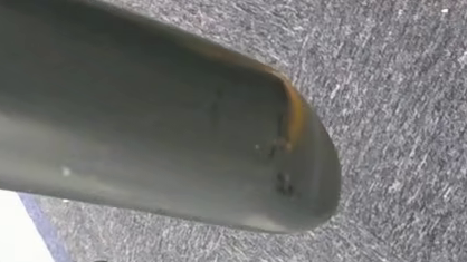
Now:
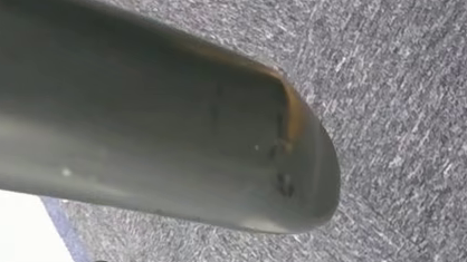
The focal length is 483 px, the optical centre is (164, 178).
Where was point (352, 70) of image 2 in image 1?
[346, 97]
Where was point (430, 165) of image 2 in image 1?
[430, 189]
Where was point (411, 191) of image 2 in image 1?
[412, 215]
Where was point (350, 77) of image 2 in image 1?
[344, 104]
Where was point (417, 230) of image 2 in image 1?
[420, 254]
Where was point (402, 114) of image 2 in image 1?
[399, 139]
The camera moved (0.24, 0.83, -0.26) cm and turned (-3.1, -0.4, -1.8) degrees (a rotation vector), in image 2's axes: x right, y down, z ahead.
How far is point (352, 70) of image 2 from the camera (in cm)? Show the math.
Match in image 1: (346, 97)
Lens distortion: small
Corrected for the turn = (346, 97) rotated by (3.1, 0.4, 1.8) degrees = (355, 76)
Parallax in y = 76 - 70 = 6 px, too small to triangulate
Estimated depth: about 65.7 cm
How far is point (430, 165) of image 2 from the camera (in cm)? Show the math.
Match in image 1: (430, 189)
Lens distortion: small
Corrected for the turn = (430, 189) rotated by (3.1, 0.4, 1.8) degrees = (434, 171)
Parallax in y = 171 - 165 = 6 px, too small to triangulate
Estimated depth: about 59.6 cm
